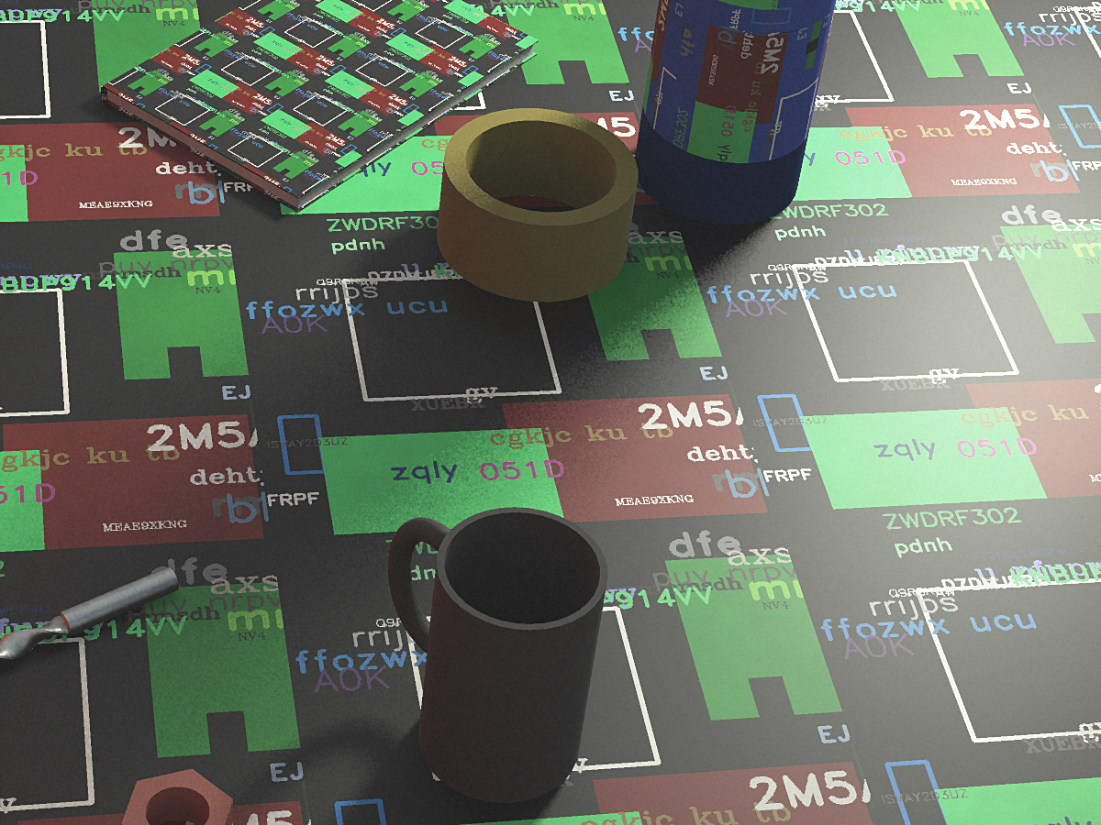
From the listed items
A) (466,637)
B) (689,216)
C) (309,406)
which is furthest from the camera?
(689,216)

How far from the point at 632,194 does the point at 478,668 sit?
0.36 meters

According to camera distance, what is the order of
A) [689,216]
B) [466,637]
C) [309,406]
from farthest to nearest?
[689,216] > [309,406] > [466,637]

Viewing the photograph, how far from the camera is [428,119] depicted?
55.45 inches

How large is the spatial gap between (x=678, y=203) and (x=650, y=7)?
0.19m

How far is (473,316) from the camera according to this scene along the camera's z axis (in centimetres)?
129.5

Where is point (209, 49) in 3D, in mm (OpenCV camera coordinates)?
(-184, -196, 1423)

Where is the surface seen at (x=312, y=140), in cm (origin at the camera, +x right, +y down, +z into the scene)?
(-12.4, -14.2, 137.2)

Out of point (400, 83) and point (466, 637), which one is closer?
point (466, 637)

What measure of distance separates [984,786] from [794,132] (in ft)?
1.29

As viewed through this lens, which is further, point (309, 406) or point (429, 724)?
point (309, 406)

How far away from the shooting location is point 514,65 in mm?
1457

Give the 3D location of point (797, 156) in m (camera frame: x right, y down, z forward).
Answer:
(0.128, -0.133, 1.367)

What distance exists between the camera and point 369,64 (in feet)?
4.69

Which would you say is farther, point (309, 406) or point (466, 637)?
point (309, 406)

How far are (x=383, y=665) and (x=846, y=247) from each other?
388 mm

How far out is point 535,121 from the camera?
1341mm

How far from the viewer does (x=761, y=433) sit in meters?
1.25

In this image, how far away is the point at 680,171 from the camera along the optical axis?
4.453 feet

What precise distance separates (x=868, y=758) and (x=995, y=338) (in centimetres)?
29.8

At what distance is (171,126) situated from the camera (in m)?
1.37

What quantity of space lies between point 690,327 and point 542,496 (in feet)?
0.49

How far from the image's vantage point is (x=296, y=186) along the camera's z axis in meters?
1.34
